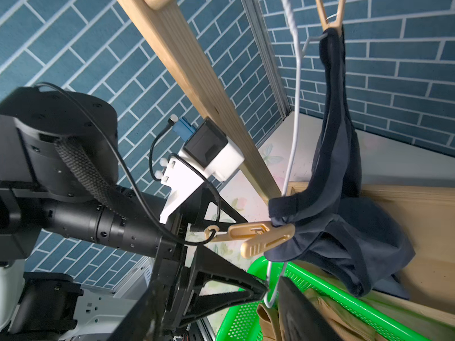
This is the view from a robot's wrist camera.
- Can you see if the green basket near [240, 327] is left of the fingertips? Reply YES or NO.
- NO
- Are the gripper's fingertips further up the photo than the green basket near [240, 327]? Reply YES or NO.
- YES.
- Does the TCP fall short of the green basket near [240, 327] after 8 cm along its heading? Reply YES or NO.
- YES
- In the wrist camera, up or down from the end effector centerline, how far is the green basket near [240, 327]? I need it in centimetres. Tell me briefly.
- About 38.4 cm down.
